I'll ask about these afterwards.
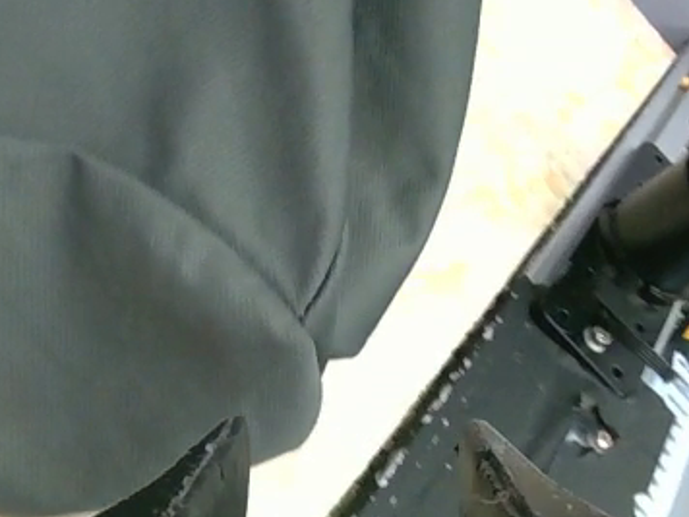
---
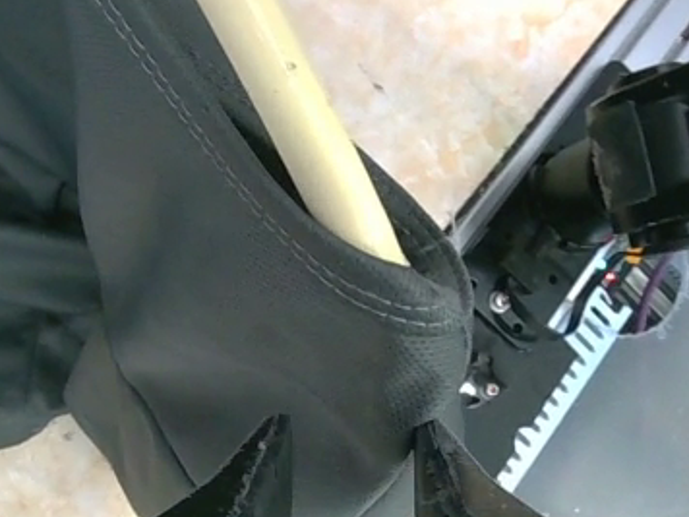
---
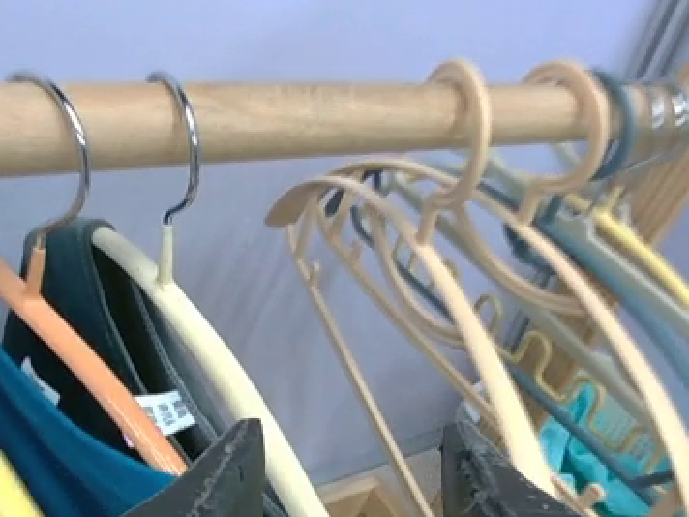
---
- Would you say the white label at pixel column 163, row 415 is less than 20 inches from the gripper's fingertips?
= yes
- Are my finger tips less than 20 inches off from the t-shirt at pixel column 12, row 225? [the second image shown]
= yes
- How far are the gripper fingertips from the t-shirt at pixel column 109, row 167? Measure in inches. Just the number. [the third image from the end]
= 3.1
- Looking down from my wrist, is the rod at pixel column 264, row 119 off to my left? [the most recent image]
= yes
